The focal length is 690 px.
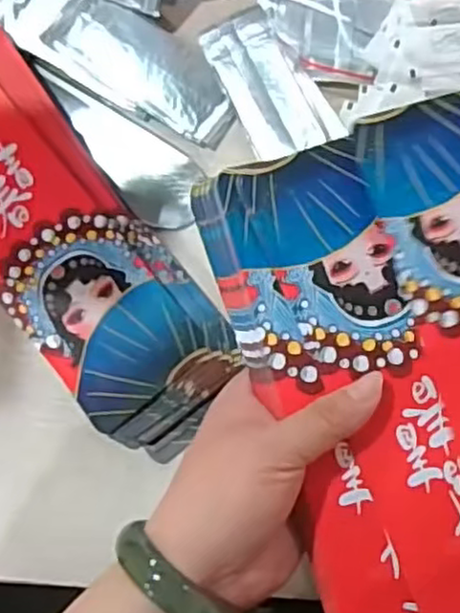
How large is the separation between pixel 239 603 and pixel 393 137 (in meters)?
0.224

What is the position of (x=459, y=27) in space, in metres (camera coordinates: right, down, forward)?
(0.139, -0.169, 0.404)

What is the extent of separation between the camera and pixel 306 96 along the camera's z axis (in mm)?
431

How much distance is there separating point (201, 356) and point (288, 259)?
0.104 m

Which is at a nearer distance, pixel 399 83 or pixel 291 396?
pixel 291 396

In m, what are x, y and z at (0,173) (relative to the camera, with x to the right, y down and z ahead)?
(-0.130, -0.077, 0.430)

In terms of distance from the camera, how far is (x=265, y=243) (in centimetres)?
32.7

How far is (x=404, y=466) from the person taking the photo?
30.3 centimetres

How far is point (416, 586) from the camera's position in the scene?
0.297 metres

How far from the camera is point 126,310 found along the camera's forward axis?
1.348 ft

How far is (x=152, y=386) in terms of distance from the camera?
0.404m

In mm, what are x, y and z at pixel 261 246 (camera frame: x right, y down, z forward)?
(16, -28, 327)

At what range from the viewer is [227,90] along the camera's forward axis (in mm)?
445

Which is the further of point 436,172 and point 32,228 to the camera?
point 32,228

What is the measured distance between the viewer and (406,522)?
299 mm

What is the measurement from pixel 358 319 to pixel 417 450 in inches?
2.59

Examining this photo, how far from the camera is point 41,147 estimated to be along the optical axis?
433 millimetres

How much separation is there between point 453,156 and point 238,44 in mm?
184

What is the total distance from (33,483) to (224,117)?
0.246m

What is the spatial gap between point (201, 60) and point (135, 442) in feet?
0.789

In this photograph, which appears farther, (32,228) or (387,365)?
(32,228)
